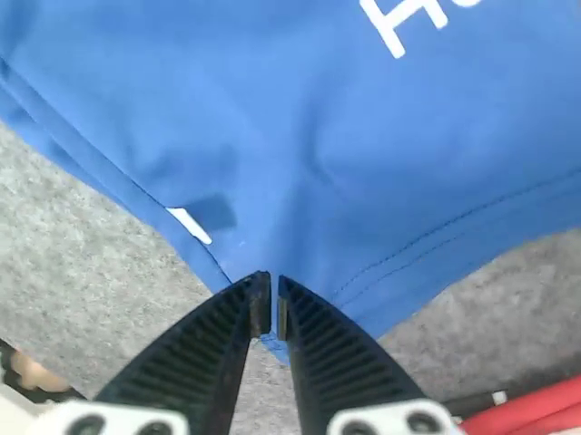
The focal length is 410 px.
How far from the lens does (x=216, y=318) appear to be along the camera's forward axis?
0.108m

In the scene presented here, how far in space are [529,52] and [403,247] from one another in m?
0.079

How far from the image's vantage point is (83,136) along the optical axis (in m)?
0.154

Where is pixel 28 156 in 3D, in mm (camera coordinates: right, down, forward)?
(-105, -24, 160)

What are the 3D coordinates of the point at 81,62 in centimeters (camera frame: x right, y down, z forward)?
(-7.5, -5.3, 14.1)

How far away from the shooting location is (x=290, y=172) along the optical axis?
0.490ft

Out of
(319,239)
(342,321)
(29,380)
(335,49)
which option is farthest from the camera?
(29,380)

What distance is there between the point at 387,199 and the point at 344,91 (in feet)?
0.141

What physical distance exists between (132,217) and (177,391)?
0.335 ft

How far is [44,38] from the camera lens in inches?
5.43

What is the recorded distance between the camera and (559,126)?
135 mm

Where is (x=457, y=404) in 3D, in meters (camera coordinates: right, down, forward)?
(0.077, 0.091, 0.200)

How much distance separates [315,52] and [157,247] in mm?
103

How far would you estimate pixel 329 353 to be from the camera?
9.8cm

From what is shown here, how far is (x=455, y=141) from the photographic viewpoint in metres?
0.141

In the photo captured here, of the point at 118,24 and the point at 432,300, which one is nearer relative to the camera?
the point at 118,24

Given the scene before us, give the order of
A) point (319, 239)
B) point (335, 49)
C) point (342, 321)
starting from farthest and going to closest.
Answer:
point (319, 239), point (335, 49), point (342, 321)

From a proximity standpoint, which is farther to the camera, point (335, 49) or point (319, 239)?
point (319, 239)

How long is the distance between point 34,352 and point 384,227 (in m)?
0.192

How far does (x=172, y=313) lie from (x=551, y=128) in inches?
6.73

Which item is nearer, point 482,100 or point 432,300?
point 482,100

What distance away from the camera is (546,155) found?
140mm

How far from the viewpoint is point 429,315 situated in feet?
0.586
